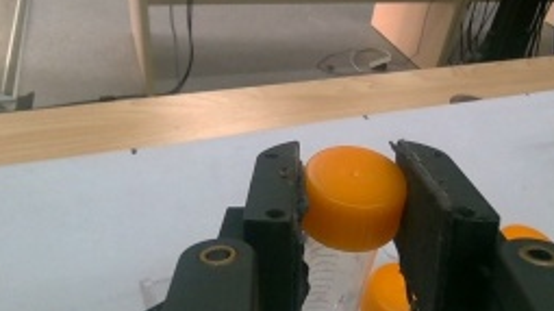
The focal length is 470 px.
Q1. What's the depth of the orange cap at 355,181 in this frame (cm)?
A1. The orange cap at 355,181 appears at a camera distance of 10.4 centimetres.

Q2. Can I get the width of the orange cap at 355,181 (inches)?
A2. To fit around the orange cap at 355,181, the fingers should spread 0.8 inches.

